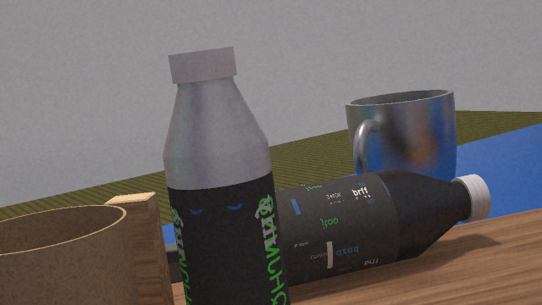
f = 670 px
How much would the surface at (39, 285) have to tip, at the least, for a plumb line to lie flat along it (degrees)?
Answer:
1 degree
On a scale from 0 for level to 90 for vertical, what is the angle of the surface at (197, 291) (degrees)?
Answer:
90 degrees
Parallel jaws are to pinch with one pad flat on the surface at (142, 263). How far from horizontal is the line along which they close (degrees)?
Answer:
0 degrees
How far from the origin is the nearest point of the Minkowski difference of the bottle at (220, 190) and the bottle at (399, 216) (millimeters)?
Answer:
19 mm
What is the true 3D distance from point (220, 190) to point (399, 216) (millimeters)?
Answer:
143 mm
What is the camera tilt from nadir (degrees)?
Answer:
81 degrees
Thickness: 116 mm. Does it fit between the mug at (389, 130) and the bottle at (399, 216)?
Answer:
nope
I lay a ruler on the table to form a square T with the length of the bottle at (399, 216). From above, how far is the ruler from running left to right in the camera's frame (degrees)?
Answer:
76 degrees
